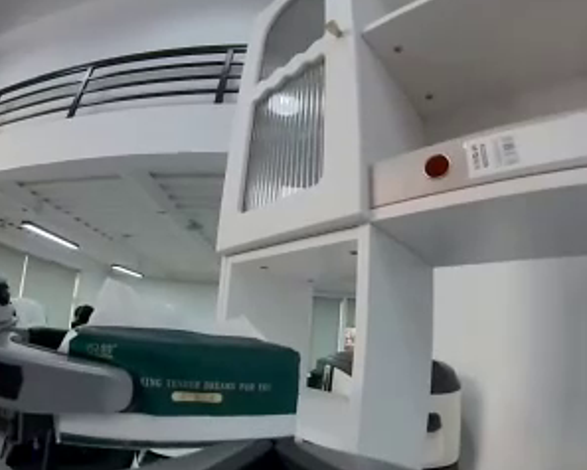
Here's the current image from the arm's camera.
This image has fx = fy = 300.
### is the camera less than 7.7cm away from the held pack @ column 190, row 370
no

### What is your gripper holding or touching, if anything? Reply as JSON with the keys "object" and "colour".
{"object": "pack with printed lettering", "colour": "dark green"}

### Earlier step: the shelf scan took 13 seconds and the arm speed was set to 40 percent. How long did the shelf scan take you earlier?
The shelf scan took 13 seconds.

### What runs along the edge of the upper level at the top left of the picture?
It is a black metal railing with horizontal bars.

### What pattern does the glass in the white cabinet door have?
Vertical ribs

